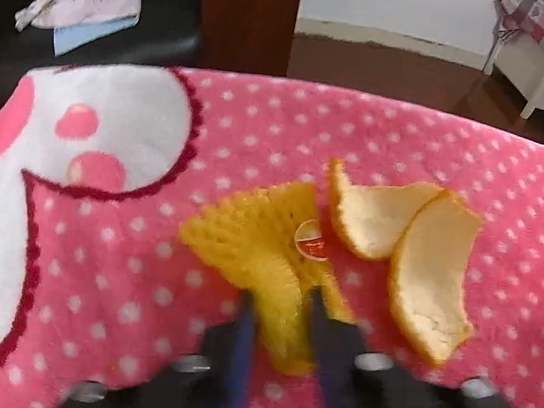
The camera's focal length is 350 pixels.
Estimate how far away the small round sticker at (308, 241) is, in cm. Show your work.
True size: about 1.7 cm
Endpoints: (303, 222), (314, 260)
Apparent size = sqrt((314 - 303)^2 + (260 - 222)^2) = 40 px
Depth = focal length * true size / apparent size = 350 * 1.7 / 40 = 14.9 cm
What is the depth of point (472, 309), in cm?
14.7
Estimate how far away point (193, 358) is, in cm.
8.2
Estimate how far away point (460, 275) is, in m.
0.149
